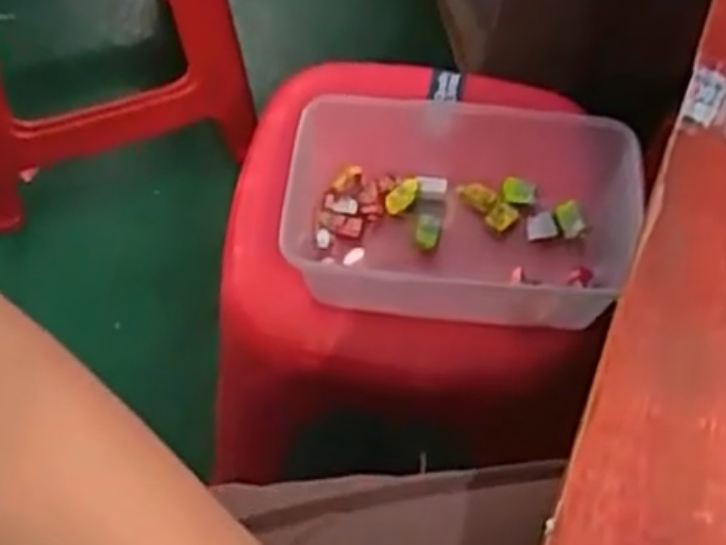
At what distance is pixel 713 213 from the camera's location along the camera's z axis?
0.390m

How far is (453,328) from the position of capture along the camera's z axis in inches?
27.74

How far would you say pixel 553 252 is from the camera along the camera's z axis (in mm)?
731

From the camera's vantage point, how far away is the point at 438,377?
72.2 cm

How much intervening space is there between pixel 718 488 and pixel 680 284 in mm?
79

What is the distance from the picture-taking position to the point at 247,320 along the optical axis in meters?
0.741

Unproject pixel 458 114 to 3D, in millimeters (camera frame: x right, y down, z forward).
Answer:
(68, -112, 719)

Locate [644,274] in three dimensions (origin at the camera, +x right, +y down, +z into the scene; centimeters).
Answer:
(10.6, 0.1, 37.3)

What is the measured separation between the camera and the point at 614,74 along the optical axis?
65.01 inches

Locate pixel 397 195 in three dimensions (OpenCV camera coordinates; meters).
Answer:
(0.026, -0.057, 0.754)

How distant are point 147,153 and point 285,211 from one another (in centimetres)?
56.1

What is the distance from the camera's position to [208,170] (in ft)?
4.050

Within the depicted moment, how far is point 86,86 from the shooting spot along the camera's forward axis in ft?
4.545

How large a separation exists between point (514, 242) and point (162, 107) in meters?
0.542

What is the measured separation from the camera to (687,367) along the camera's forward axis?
0.353 m

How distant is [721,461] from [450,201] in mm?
437
